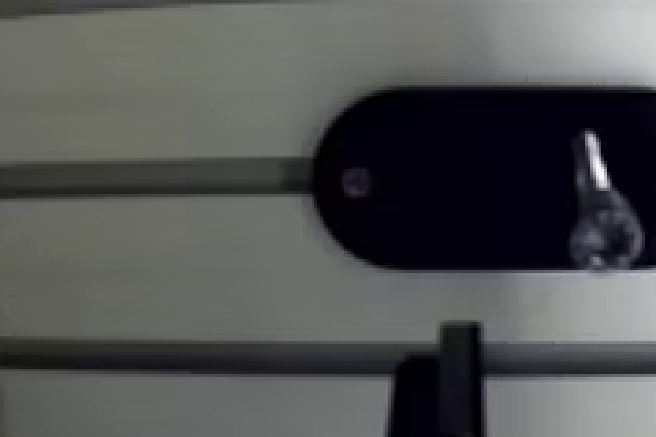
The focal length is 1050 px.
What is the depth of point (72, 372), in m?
0.28
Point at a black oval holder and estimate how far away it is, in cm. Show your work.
Pixel: (520, 178)
Opposite edges: (520, 88), (520, 271)
Apparent span = 271 - 88 = 183 px
Real span ≈ 4.5 cm
Depth = focal length · real span / apparent span = 1050 · 4.5 / 183 = 25.8 cm
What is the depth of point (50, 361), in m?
0.29
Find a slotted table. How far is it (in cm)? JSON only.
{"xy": [127, 279], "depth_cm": 27.6}
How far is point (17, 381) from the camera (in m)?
0.28
